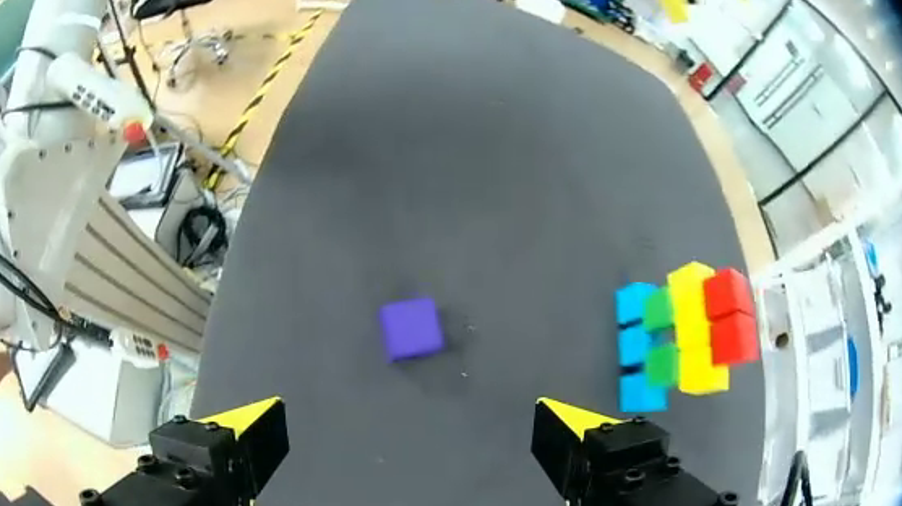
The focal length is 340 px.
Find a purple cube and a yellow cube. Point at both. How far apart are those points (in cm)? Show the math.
Purple cube: pixel (409, 323), depth: about 19.0 cm
Yellow cube: pixel (701, 377), depth: about 17.2 cm
Difference in the image plane: about 20.3 cm
Depth difference = 19.0 - 17.2 = 1.8 cm
Distance = sqrt(difference in the image plane^2 + depth difference^2) = sqrt(20.3^2 + 1.8^2) = 20.4 cm
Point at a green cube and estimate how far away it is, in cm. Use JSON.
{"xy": [662, 359], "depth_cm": 20.8}
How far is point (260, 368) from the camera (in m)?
0.192
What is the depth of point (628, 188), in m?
0.320
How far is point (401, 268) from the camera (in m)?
0.233
